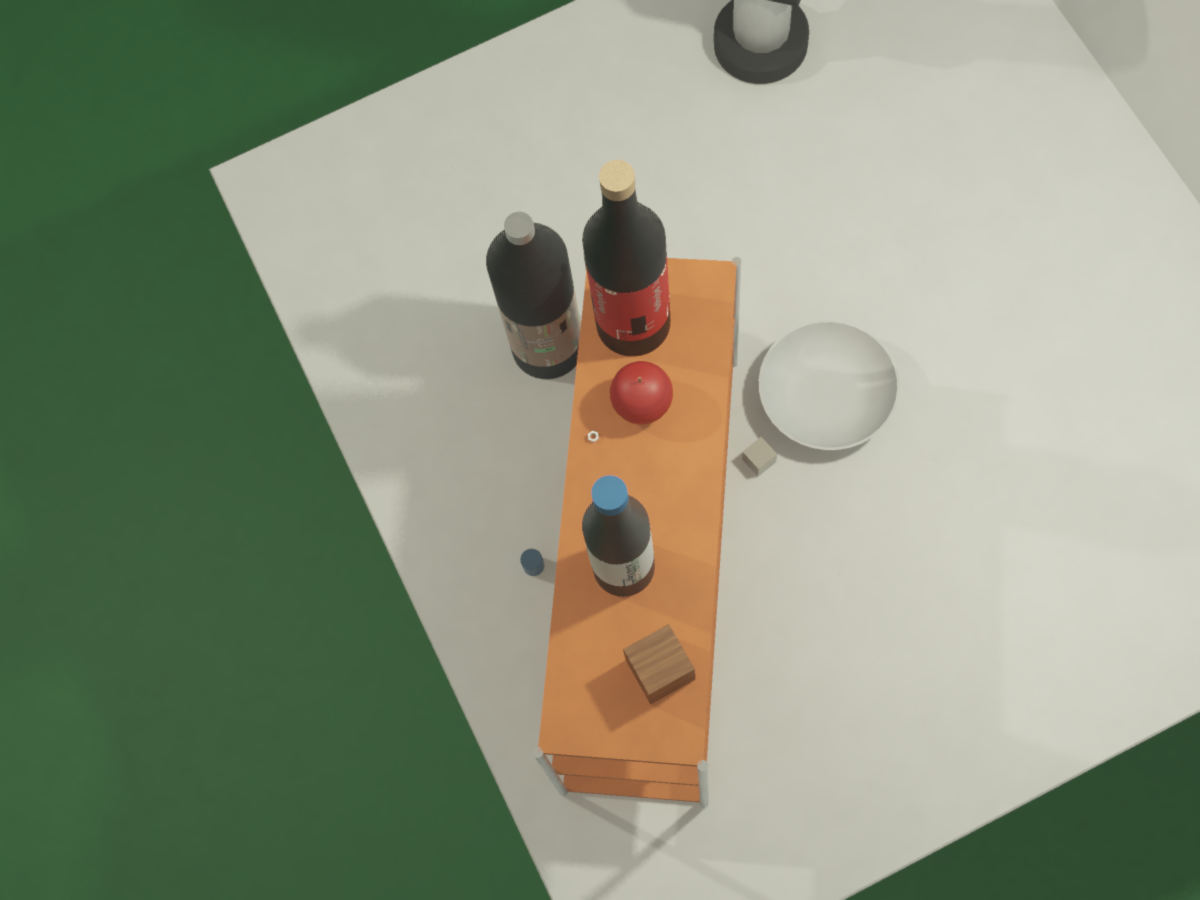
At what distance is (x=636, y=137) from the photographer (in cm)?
200.7

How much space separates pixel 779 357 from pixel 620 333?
36.2cm

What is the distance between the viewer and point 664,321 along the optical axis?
157.6cm

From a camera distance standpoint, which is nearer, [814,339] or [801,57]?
[814,339]

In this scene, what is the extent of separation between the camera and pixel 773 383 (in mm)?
1865

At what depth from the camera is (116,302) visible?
2.741 meters

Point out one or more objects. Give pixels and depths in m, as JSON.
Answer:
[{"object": "block", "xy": [659, 664], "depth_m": 1.457}]

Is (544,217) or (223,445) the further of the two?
(223,445)

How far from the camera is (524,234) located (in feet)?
5.327

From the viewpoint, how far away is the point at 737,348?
72.71 inches

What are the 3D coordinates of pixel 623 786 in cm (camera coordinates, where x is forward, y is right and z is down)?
(173.0, 2.5, 36.4)

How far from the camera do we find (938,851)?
92.50 inches

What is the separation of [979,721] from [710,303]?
21.53 inches

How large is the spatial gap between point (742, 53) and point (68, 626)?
4.596ft

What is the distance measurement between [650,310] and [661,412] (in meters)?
0.102

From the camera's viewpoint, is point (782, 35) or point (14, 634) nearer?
point (782, 35)

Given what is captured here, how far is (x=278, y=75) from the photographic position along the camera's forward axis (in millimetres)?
2872

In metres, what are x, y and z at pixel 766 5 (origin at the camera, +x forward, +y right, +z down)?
(1.902, 0.198, -0.528)
